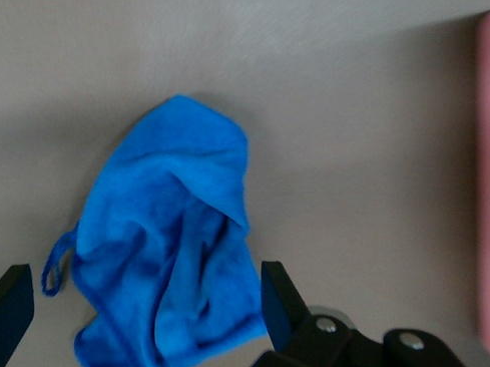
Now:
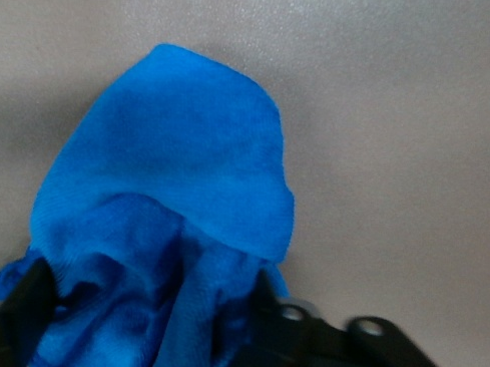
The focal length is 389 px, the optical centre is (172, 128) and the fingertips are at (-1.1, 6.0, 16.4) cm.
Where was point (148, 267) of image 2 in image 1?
[162, 231]
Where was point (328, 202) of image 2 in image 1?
[274, 192]
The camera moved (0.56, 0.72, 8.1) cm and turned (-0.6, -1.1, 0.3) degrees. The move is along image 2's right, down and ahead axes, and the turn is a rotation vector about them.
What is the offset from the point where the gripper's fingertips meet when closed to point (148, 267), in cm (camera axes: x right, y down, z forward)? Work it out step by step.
Same point in image 1: (162, 231)
Lens distortion: small
With the camera's turn undone = (162, 231) rotated by (0.6, 1.1, -0.3) degrees = (170, 227)
Shift in y = 227 - 267 = -40 px
Pixels from centre = 227 - 128 = 99 px
Depth = (focal length * move down - pixels from centre * move ahead) / shift = (389 * 0.72 - 99 * 8.1) / (-40) = (280.08 - 801.9) / (-40) = -521.82 / (-40) = 13.0 cm
Right of the camera = (x - centre x) * depth / focal length = (148 - 172) * 13.0 / 389 = -0.8 cm
Down from the camera = (y - centre y) * depth / focal length = (267 - 128) * 13.0 / 389 = 4.6 cm
Offset = (right, down, depth) - fingertips = (-0.8, 4.6, 13.0) - (-1.1, 6.0, 16.4) = (0.3, -1.4, -3.4) cm
Is that point where the fingertips would close? maybe
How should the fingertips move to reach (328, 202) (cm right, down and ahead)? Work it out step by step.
Same point in image 1: (274, 192)
Lens distortion: small
With the camera's turn undone = (274, 192) rotated by (0.6, 1.1, -0.3) degrees = (282, 188)
Shift in x = 282 - 328 = -46 px
Pixels from centre = 282 - 172 = 110 px
Depth = (focal length * move right - pixels from centre * move ahead) / shift = (389 * 0.56 - 110 * 8.1) / (-46) = (217.84 - 891) / (-46) = -673.16 / (-46) = 14.6 cm
Right of the camera = (x - centre x) * depth / focal length = (328 - 172) * 14.6 / 389 = 5.9 cm
Down from the camera = (y - centre y) * depth / focal length = (202 - 128) * 14.6 / 389 = 2.8 cm
Offset = (right, down, depth) - fingertips = (5.9, 2.8, 14.6) - (-1.1, 6.0, 16.4) = (7.0, -3.2, -1.8) cm
Is that point where the fingertips would close? no
